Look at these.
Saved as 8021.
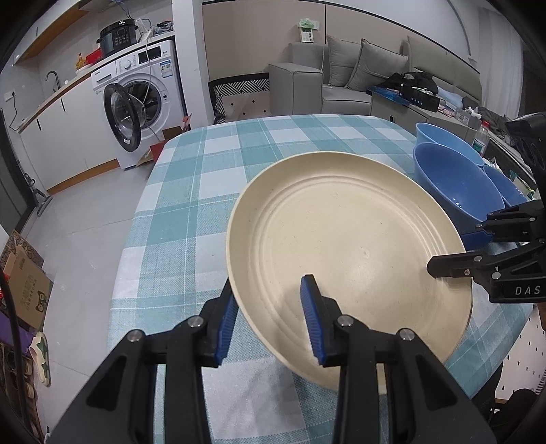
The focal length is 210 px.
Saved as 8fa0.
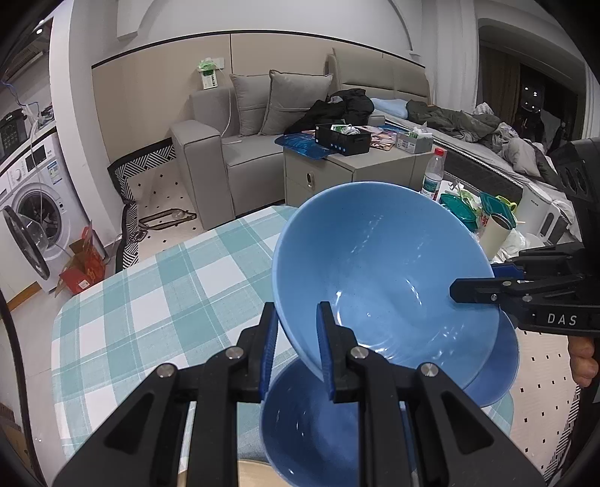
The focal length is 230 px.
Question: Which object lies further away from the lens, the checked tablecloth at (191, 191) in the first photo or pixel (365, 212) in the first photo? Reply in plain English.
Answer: Of the checked tablecloth at (191, 191) in the first photo and pixel (365, 212) in the first photo, the camera is farther from the checked tablecloth at (191, 191) in the first photo.

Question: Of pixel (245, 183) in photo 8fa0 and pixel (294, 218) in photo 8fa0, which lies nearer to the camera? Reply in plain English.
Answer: Of pixel (245, 183) in photo 8fa0 and pixel (294, 218) in photo 8fa0, nearest the camera position is pixel (294, 218) in photo 8fa0.

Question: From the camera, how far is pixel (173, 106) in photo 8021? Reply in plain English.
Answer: The camera is separated from pixel (173, 106) in photo 8021 by 42.4 inches.

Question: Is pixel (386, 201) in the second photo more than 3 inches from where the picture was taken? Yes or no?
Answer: Yes

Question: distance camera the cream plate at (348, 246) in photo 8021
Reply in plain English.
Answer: The cream plate at (348, 246) in photo 8021 sits 6.1 inches from the camera.

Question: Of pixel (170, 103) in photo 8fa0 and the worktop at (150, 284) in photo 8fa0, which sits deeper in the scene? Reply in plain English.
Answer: Given pixel (170, 103) in photo 8fa0 and the worktop at (150, 284) in photo 8fa0, the farther one from the lens is pixel (170, 103) in photo 8fa0.

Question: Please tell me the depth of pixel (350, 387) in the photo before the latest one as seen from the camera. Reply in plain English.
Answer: In camera coordinates, pixel (350, 387) in the photo before the latest one has a depth of 1.7 inches.

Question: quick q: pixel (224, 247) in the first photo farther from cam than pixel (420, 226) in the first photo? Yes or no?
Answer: Yes

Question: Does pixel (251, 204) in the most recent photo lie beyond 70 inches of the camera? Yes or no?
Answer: No

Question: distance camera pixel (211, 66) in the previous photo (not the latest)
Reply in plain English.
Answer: Seen from the camera, pixel (211, 66) in the previous photo (not the latest) lies at a depth of 52.5 inches.

